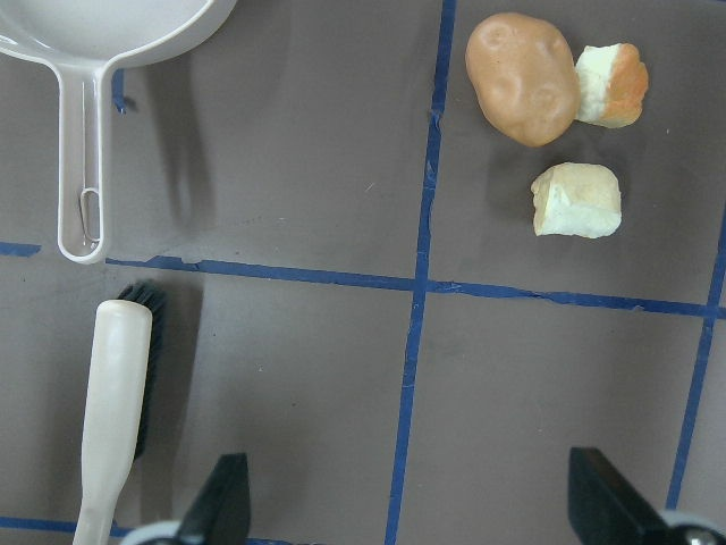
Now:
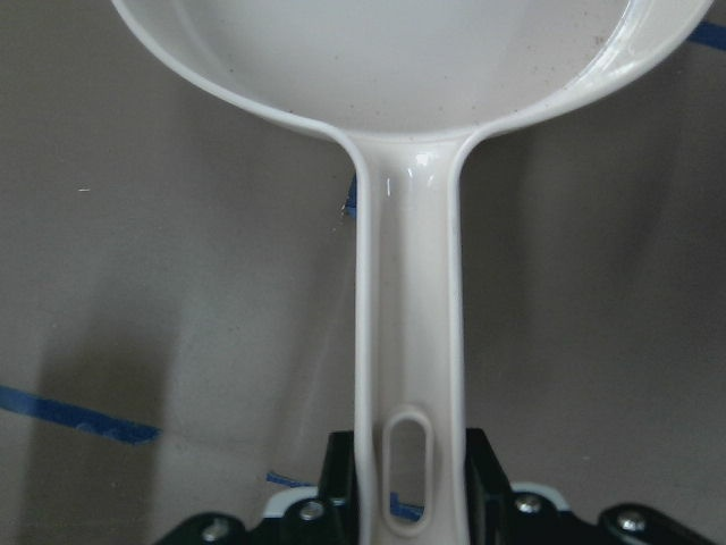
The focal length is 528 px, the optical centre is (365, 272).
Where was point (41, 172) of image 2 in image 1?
out of view
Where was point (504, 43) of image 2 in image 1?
out of view
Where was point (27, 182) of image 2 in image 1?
out of view
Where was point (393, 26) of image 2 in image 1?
out of view
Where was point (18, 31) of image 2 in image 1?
out of view
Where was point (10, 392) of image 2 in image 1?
out of view
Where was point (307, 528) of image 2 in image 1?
on the gripper
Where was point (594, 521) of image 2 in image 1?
on the gripper
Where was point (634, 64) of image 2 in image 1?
out of view
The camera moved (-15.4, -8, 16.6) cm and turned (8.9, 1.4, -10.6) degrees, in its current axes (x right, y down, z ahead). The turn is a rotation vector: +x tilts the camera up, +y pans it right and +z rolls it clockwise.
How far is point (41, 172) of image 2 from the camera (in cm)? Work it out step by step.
Same point in image 1: out of view, so can't triangulate
Estimated depth ≈ 24.4 cm
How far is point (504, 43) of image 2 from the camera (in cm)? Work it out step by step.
Same point in image 1: out of view, so can't triangulate
Estimated depth ≈ 21.5 cm
